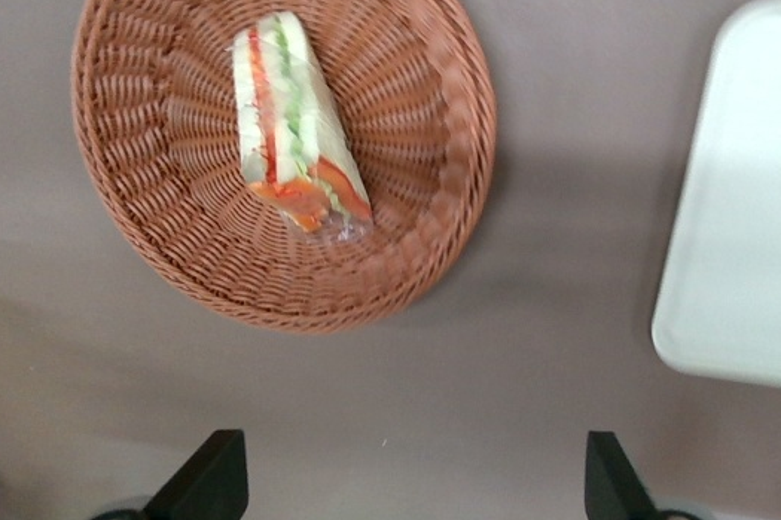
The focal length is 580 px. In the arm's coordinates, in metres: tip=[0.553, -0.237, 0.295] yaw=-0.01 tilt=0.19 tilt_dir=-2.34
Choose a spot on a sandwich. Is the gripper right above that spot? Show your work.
Sandwich: at (295, 125)
Spot straight below the gripper: (496, 208)
Offset right in the picture ≈ -0.108 m
Offset up in the picture ≈ 0.071 m
Picture right, in the arm's axes = (cos(yaw), sin(yaw)) = (cos(-0.01), sin(-0.01)) = (1.000, -0.010)
Picture up, in the arm's axes = (-sin(yaw), cos(yaw)) = (0.010, 1.000)
Move = offset right × picture right + offset up × picture up = -0.108 × (1.000, -0.010) + 0.071 × (0.010, 1.000) = (-0.107, 0.072) m
New position = tip + move = (0.553, -0.237) + (-0.107, 0.072) = (0.446, -0.165) m
Length of the move = √((-0.107)² + 0.072²) = 0.129 m
Lined up (within 0.02 m)? 0.129 ≥ 0.02, so no
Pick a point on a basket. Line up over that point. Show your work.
Basket: at (448, 82)
Spot straight below the gripper: (496, 208)
Offset right in the picture ≈ -0.030 m
Offset up in the picture ≈ 0.092 m
Picture right, in the arm's axes = (cos(yaw), sin(yaw)) = (cos(-0.01), sin(-0.01)) = (1.000, -0.010)
Picture up, in the arm's axes = (-sin(yaw), cos(yaw)) = (0.010, 1.000)
Move = offset right × picture right + offset up × picture up = -0.030 × (1.000, -0.010) + 0.092 × (0.010, 1.000) = (-0.029, 0.092) m
New position = tip + move = (0.553, -0.237) + (-0.029, 0.092) = (0.524, -0.145) m
Length of the move = √((-0.029)² + 0.092²) = 0.096 m
Lined up already (within 0.02 m)? 0.096 ≥ 0.02, so no
